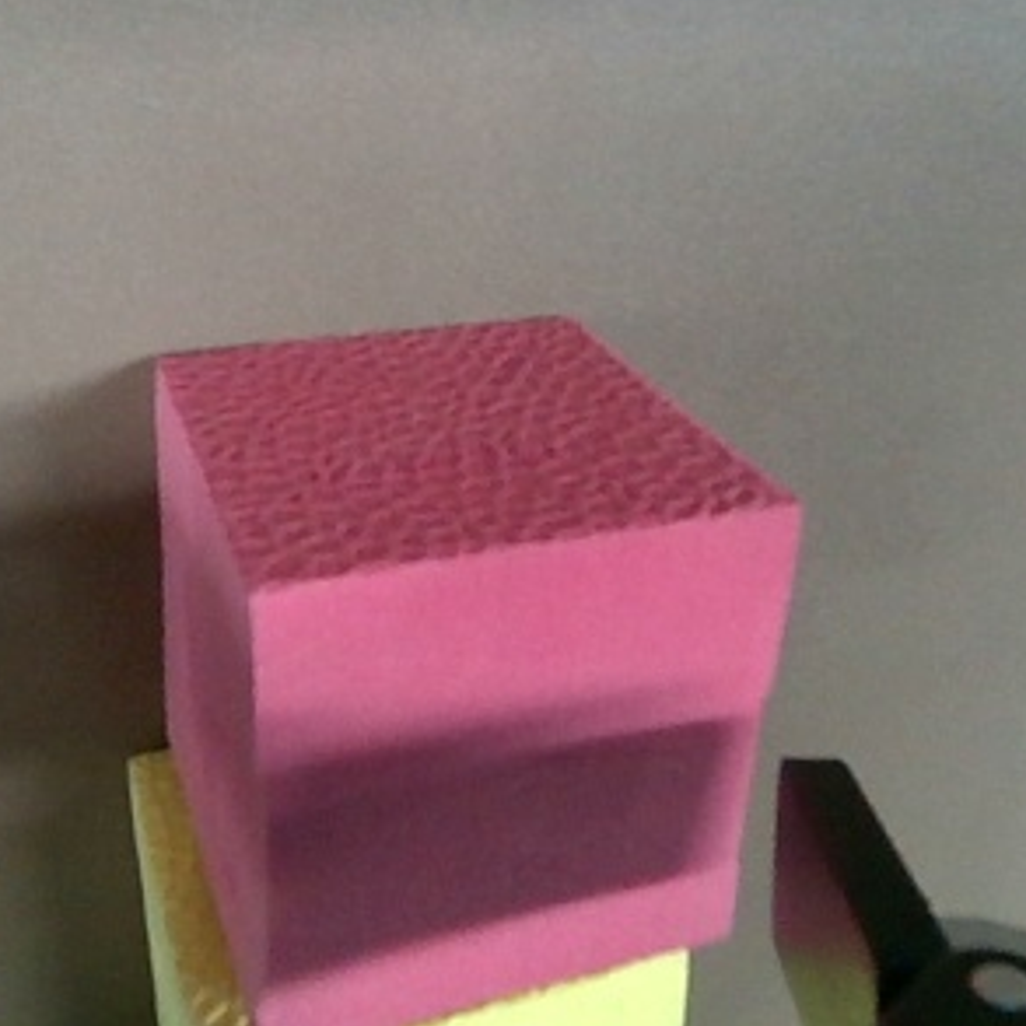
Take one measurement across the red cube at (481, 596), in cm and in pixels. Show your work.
Actual size ~ 8.0 cm
Edge pixels: (455, 326), (521, 988)
Apparent size = sqrt((521 - 455)**2 + (988 - 326)**2) = 665 px
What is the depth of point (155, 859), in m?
0.177
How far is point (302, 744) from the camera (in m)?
0.127
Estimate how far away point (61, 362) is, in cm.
16.8
